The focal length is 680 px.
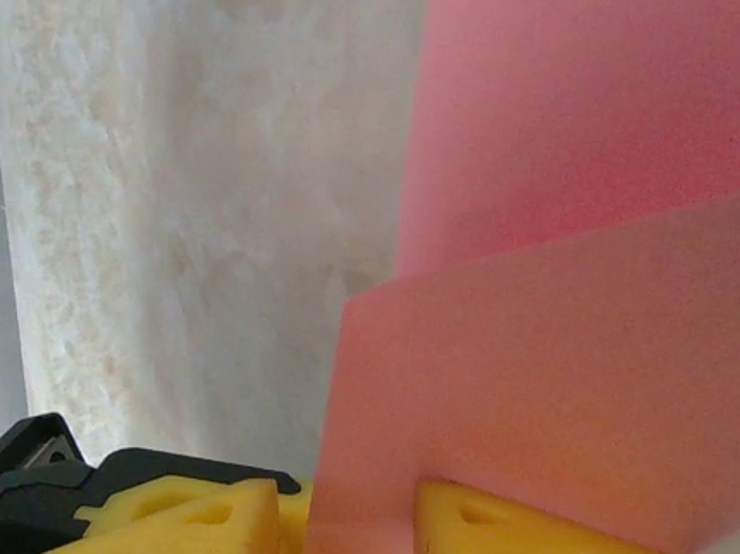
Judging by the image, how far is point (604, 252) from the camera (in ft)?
0.21

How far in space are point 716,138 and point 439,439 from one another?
4.5cm

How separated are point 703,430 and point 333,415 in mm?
44

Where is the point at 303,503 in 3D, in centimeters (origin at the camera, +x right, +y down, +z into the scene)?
(-1.2, 4.1, 12.5)

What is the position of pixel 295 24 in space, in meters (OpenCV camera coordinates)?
(-0.015, -0.049, 0.131)

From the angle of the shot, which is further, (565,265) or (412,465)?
(412,465)

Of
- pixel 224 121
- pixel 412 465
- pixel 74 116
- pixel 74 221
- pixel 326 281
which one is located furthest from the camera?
pixel 74 221

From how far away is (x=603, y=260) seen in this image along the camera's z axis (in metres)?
0.06

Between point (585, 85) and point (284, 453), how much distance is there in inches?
4.58

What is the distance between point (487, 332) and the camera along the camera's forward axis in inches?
2.91

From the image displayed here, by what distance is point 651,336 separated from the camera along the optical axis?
0.06 m

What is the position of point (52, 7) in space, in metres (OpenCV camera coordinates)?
(-0.142, -0.121, 0.292)

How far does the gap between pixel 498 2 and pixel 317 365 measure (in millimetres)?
84

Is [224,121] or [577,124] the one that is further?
[224,121]

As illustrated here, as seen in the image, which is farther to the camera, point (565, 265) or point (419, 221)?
point (419, 221)

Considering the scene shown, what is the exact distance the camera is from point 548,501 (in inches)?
3.02

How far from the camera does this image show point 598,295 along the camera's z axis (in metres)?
0.07

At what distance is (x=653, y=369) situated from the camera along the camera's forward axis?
6.4cm

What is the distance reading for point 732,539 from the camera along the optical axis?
7.4 centimetres

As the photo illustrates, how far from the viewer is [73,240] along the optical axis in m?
0.32

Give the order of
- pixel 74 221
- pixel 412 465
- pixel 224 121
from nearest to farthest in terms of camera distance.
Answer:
pixel 412 465, pixel 224 121, pixel 74 221

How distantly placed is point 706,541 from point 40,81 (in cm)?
35.1
